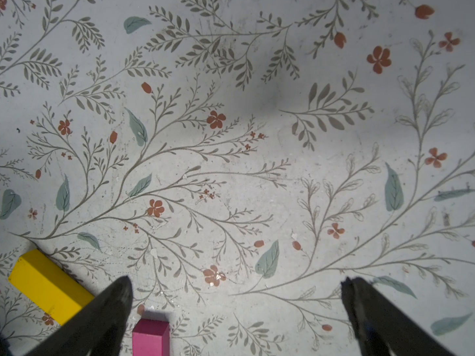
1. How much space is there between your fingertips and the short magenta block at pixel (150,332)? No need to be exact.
~0.15 m.
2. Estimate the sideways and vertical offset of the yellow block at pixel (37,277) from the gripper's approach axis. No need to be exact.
0.18 m left, 0.08 m down.
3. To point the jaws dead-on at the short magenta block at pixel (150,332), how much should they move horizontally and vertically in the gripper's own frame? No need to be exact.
0.08 m left, 0.12 m down.
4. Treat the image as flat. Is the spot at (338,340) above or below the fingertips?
Below.
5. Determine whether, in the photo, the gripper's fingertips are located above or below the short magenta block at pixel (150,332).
Above.
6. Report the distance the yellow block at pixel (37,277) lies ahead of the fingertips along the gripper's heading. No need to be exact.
~0.07 m.
